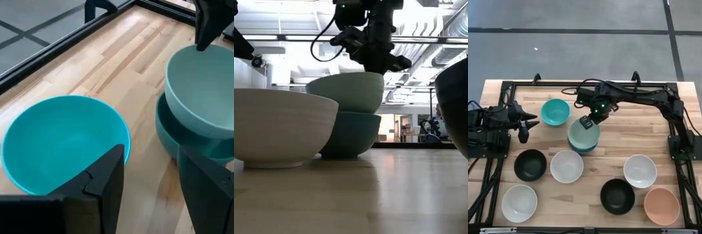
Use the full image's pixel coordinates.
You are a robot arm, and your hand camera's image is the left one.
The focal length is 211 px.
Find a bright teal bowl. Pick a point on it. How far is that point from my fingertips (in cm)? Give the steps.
Where the fingertips would meet: pixel (154, 155), depth ≈ 11.0 cm
Bright teal bowl: pixel (63, 142), depth ≈ 31.3 cm
Forward = object depth − fingertip depth = 31.3 − 11.0 = 20.3 cm
Right of the fingertips ≈ -11.6 cm
Down from the fingertips ≈ 1.6 cm
Total distance = √(forward² + right² + down²) = √(20.3² + (-11.6)² + 1.6²) = 23.4 cm
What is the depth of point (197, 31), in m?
0.30
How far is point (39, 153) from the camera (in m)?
0.29
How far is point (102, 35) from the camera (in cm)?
55.9
